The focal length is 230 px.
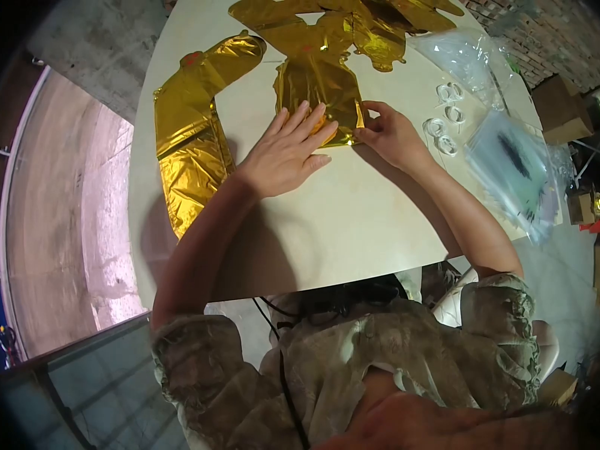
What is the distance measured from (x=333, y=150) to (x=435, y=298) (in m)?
1.12

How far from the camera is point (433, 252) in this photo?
1.056 ft

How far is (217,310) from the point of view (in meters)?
1.16

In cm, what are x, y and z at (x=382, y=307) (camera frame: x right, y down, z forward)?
(13.9, 14.0, 35.6)

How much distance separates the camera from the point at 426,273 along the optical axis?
1.05 m

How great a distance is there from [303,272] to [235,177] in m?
0.16

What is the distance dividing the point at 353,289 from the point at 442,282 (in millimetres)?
941

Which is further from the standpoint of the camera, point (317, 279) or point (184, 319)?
point (317, 279)

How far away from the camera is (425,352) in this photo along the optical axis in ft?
0.73

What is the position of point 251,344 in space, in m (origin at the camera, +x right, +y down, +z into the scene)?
(-0.285, 0.661, 1.152)

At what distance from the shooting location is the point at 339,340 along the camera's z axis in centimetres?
25.9

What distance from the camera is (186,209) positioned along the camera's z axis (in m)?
0.34

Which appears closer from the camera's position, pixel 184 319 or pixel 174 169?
pixel 184 319

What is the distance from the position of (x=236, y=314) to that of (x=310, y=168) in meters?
1.06

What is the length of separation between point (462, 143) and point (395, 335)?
14.10 inches

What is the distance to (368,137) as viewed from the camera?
0.30m

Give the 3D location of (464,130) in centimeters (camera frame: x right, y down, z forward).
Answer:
(30.8, -19.0, 33.2)

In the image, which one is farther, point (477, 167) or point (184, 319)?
point (477, 167)

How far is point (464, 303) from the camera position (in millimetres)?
295

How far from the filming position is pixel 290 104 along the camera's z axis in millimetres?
343

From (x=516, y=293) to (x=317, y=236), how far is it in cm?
30.6
